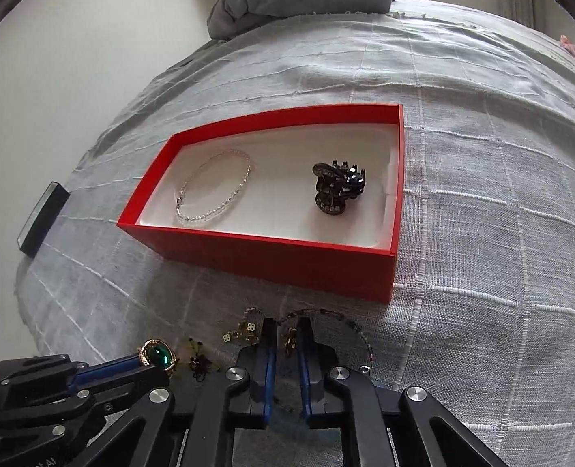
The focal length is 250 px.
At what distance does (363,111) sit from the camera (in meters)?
0.125

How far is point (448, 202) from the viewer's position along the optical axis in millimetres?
138

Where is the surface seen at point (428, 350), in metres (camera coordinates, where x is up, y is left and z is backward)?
(-0.057, -0.071, -0.101)

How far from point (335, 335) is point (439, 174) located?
131mm

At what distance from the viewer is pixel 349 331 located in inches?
4.73

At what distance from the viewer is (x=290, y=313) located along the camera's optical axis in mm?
136

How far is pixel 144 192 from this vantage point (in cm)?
17.1

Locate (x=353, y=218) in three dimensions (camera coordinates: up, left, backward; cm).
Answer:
(0.7, -3.0, -11.1)

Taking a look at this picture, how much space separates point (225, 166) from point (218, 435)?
0.154m

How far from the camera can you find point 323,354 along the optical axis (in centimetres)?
8.6

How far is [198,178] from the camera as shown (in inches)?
6.70

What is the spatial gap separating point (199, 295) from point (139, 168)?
0.851ft

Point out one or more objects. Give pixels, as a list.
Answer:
- silver chain bracelet (213,191)
- dark beaded bracelet (339,323)

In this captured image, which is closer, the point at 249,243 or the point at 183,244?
the point at 249,243

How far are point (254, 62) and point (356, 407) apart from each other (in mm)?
505

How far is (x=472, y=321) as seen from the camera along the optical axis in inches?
3.85

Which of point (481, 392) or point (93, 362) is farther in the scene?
point (93, 362)

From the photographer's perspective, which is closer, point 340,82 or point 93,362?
point 93,362
